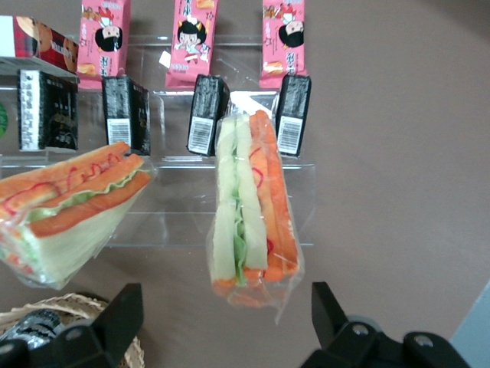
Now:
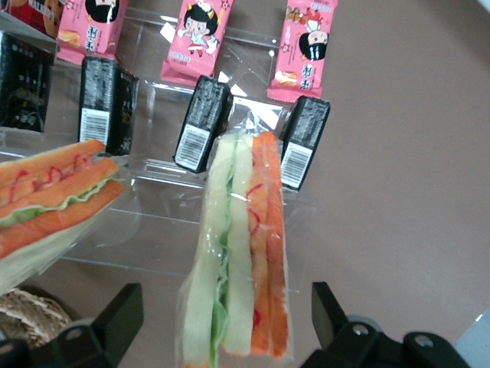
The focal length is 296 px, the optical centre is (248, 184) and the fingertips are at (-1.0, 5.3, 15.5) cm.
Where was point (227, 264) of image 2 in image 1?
[240, 209]
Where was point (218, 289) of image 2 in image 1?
[236, 227]
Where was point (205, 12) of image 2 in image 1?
[194, 25]
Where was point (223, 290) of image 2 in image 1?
[241, 228]
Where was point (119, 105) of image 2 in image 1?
[136, 112]
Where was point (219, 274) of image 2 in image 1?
[235, 217]
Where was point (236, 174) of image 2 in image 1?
[238, 144]
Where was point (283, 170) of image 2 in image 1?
[281, 141]
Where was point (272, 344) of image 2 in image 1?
[285, 262]
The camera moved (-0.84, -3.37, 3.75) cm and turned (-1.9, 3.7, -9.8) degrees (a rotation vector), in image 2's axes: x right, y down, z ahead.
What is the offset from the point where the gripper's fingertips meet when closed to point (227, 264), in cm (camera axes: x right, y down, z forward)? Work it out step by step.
Match in image 1: (240, 209)
Lens distortion: small
Corrected for the turn = (240, 209) rotated by (1.9, -3.7, 9.8) degrees = (218, 196)
Parallax in y = 196 - 264 = -68 px
Pixels from centre = 196 - 184 = 12 px
Depth = (focal length · move down - pixels from centre · move ahead) / parallax = (296 · (-3.37) - 12 · 3.75) / (-68) = (-997.52 - 45) / (-68) = -1042.52 / (-68) = 15.3 cm
Right of the camera = (x - centre x) · depth / focal length = (227 - 248) · 15.3 / 296 = -1.1 cm
Down from the camera = (y - centre y) · depth / focal length = (264 - 184) · 15.3 / 296 = 4.1 cm
Offset = (right, down, depth) - fingertips = (-1.1, 4.1, 15.3) - (-1.0, 5.3, 15.5) = (-0.1, -1.2, -0.2) cm
If I closed now, would that point be between the fingertips? maybe
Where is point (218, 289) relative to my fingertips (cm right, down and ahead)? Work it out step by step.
Match in image 1: (236, 227)
Lens distortion: small
Corrected for the turn = (236, 227) rotated by (1.9, -3.7, 9.8) degrees = (211, 213)
Parallax in y = 213 - 289 = -76 px
Pixels from centre = 213 - 184 = 29 px
Depth = (focal length · move down - pixels from centre · move ahead) / parallax = (296 · (-3.37) - 29 · 3.75) / (-76) = (-997.52 - 108.75) / (-76) = -1106.27 / (-76) = 14.6 cm
Right of the camera = (x - centre x) · depth / focal length = (218 - 248) · 14.6 / 296 = -1.5 cm
Down from the camera = (y - centre y) · depth / focal length = (289 - 184) · 14.6 / 296 = 5.2 cm
Offset = (right, down, depth) - fingertips = (-1.5, 5.2, 14.6) - (-1.0, 5.3, 15.5) = (-0.5, -0.1, -0.9) cm
If I closed now, would that point be between the fingertips? yes
